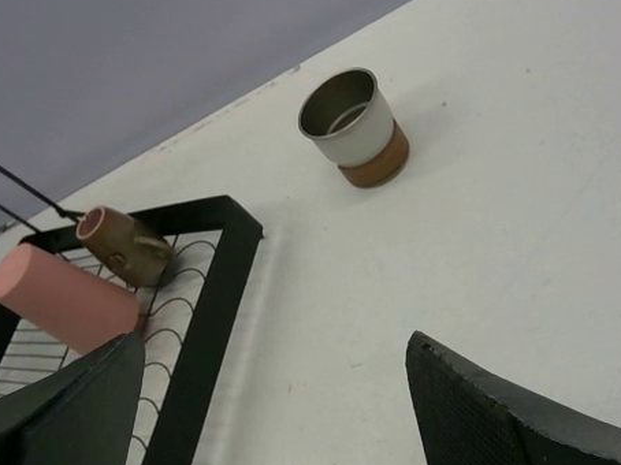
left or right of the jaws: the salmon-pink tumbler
left
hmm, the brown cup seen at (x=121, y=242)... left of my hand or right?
left
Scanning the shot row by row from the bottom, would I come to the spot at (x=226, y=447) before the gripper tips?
yes
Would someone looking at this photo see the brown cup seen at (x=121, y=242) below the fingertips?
no
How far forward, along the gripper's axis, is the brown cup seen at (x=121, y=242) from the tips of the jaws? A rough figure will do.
~30 cm
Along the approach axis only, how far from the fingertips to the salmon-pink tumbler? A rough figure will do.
~23 cm
